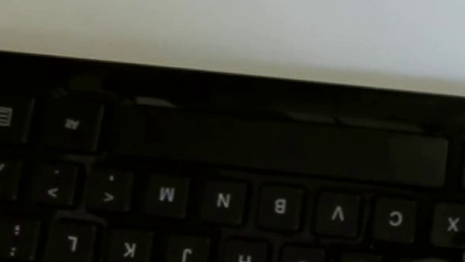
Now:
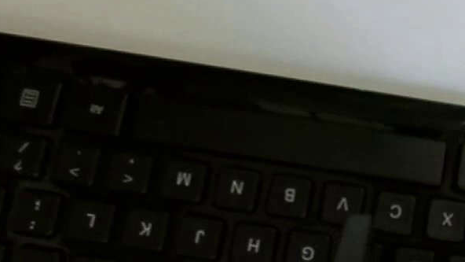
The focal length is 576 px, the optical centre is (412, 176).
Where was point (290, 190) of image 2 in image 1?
[280, 200]
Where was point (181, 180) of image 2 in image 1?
[165, 196]
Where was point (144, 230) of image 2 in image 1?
[128, 252]
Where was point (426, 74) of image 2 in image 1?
[425, 63]
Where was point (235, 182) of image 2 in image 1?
[221, 194]
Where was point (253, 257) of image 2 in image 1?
out of view
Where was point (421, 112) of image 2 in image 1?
[419, 107]
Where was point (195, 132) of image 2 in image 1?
[177, 143]
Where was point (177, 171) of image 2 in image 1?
[159, 186]
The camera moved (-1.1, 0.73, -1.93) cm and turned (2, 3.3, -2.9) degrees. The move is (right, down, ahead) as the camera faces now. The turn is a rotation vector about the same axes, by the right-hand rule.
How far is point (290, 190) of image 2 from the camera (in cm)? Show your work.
In image 1: (280, 200)
Lens distortion: small
Corrected for the turn = (280, 200) rotated by (-2, -3.3, 2.9) degrees = (243, 213)
Disparity in x = 243 − 290 = -47 px
Pixels from centre = 243 − 412 = -169 px
Depth = (focal length × move right − pixels from centre × move ahead) ÷ disparity = (576 × (-1.1) − (-169) × (-1.93)) ÷ (-47) = (-633.6 − 326.17) ÷ (-47) = -959.77 ÷ (-47) = 20.4 cm
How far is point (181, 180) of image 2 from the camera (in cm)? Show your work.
In image 1: (165, 196)
Lens distortion: small
Corrected for the turn = (165, 196) rotated by (-2, -3.3, 2.9) degrees = (123, 203)
Disparity in x = 123 − 181 = -58 px
Pixels from centre = 123 − 412 = -289 px
Depth = (focal length × move right − pixels from centre × move ahead) ÷ disparity = (576 × (-1.1) − (-289) × (-1.93)) ÷ (-58) = (-633.6 − 557.77) ÷ (-58) = -1191.37 ÷ (-58) = 20.5 cm
